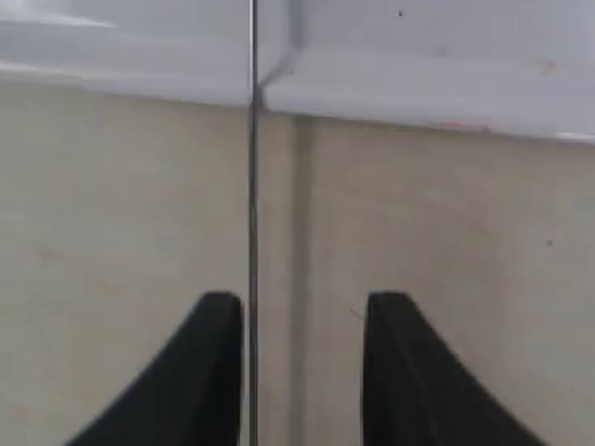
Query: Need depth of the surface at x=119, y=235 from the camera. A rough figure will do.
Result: 25 cm
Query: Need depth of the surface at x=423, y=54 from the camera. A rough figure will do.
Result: 21 cm
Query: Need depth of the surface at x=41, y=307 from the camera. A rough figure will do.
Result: 26 cm
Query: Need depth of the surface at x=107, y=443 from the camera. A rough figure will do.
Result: 8 cm
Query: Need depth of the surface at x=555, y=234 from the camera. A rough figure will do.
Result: 21 cm
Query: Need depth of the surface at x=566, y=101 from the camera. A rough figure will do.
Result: 20 cm
